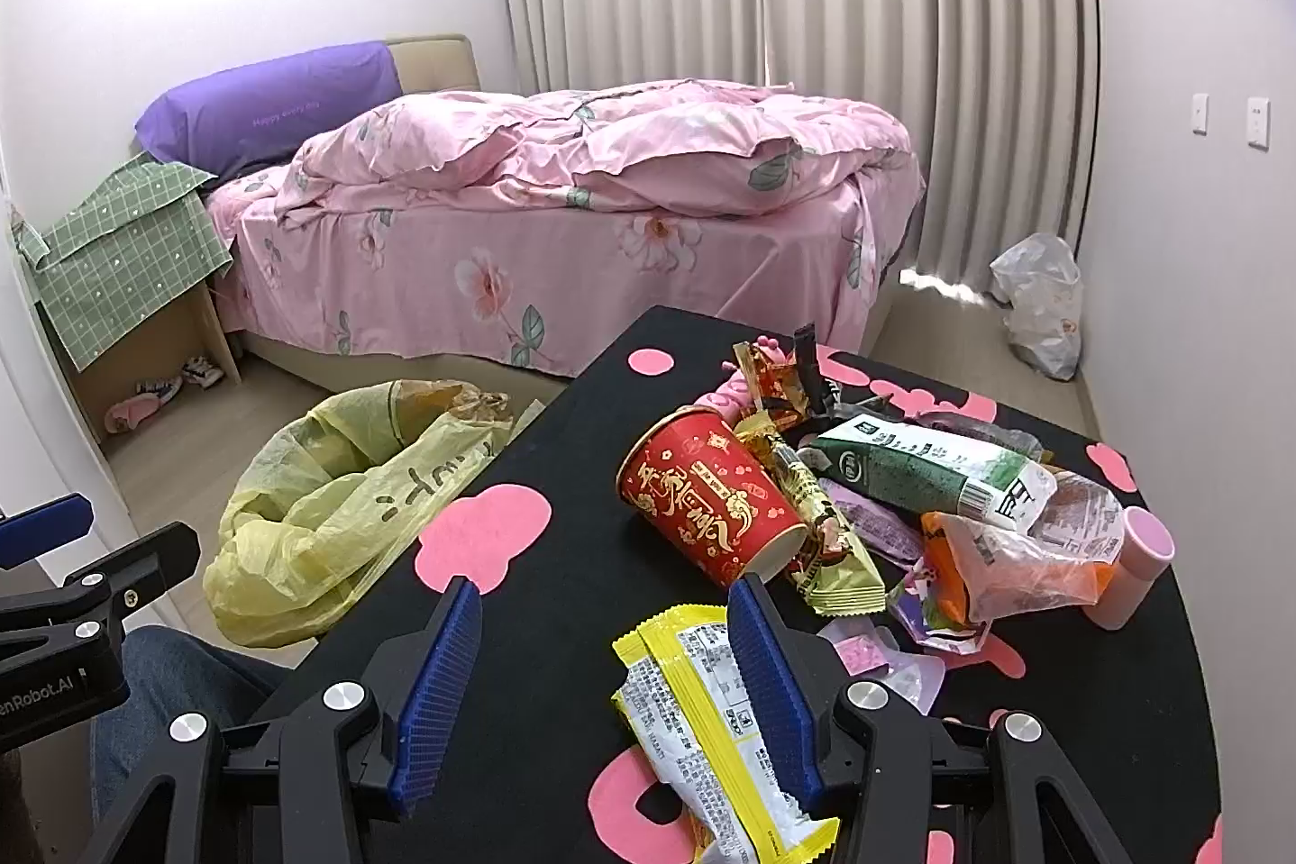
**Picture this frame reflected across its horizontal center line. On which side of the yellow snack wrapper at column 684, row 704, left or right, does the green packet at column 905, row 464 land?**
Right.

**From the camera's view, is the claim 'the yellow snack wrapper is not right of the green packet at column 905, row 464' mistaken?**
No.

